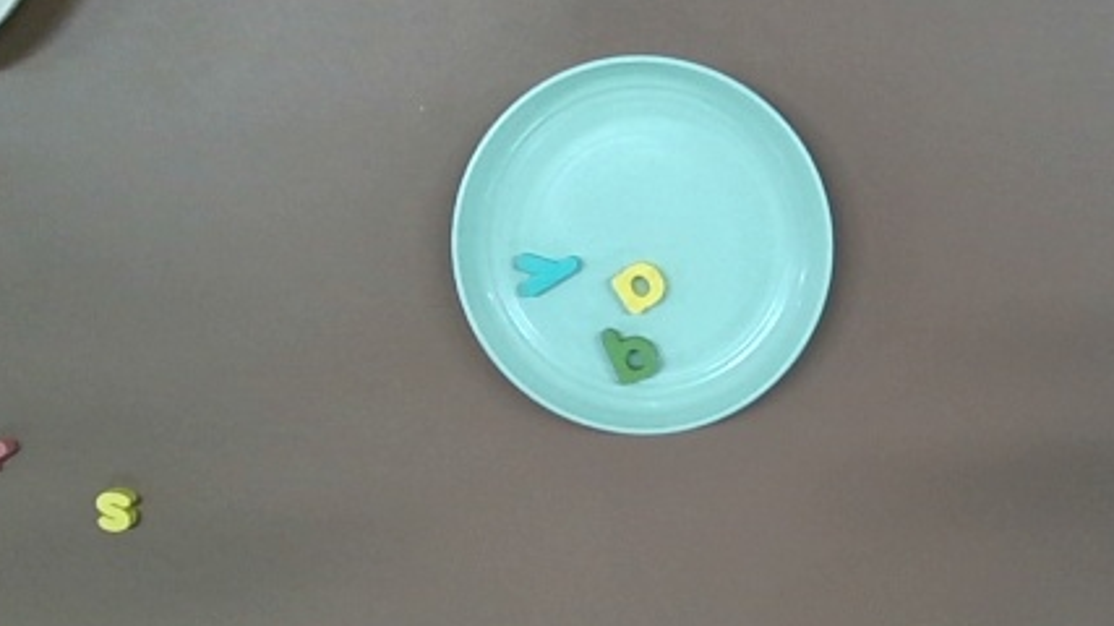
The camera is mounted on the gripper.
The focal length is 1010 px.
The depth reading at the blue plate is 53.6 cm.
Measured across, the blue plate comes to 19.8 cm.
